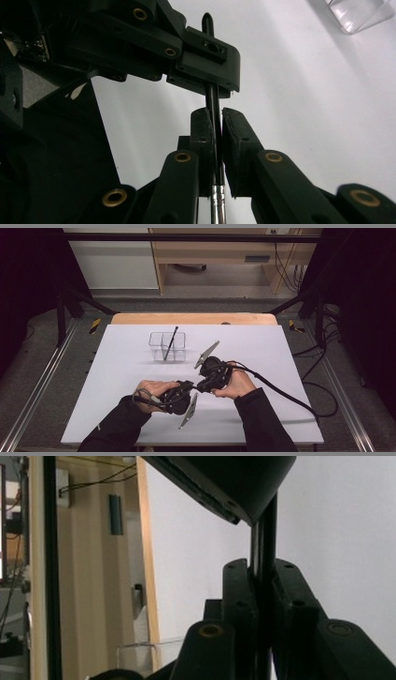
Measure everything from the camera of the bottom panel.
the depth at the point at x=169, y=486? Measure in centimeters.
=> 42.0 cm, roughly.
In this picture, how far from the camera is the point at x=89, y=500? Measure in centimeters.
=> Roughly 150.2 cm.
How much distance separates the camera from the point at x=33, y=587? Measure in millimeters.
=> 1369 mm from the camera.
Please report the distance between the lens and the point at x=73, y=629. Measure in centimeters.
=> Maybe 135.9 cm.
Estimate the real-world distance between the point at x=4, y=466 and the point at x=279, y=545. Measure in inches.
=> Just about 73.9 in.
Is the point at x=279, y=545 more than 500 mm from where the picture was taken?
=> No
